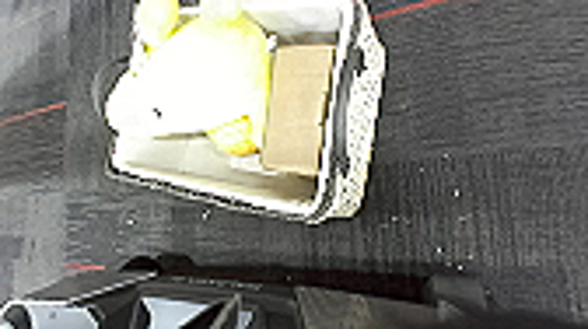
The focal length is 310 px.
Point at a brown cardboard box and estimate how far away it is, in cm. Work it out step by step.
Location: (302, 64)
Edge pixels: (289, 168), (305, 47)
Span in the image = √((305 - 289)² + (168 - 47)²) = 122 px
True span ≈ 15.8 cm
Depth = focal length · true span / span in the image = 310 · 15.8 / 122 = 40.1 cm
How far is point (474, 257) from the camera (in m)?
0.427
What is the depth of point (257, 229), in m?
0.579
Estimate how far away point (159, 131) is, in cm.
47.6
